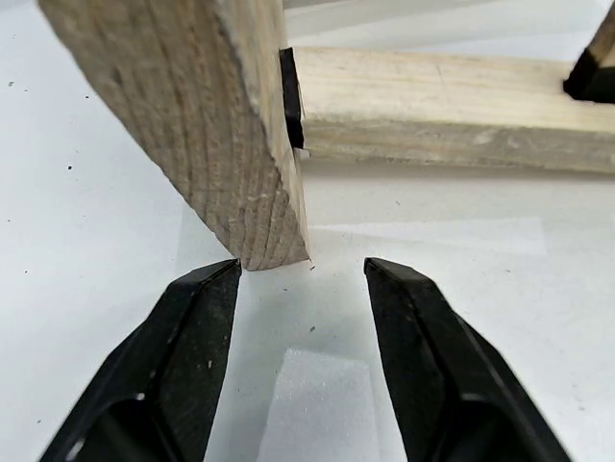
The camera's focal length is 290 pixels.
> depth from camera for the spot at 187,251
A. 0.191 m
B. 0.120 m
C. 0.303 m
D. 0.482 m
B. 0.120 m
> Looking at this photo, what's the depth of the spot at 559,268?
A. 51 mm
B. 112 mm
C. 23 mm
B. 112 mm
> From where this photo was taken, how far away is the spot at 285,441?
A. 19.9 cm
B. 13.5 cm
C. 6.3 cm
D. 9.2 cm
D. 9.2 cm
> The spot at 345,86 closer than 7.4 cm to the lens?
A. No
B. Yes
A. No
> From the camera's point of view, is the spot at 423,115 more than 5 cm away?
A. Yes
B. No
A. Yes
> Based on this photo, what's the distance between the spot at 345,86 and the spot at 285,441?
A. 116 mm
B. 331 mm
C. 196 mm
A. 116 mm
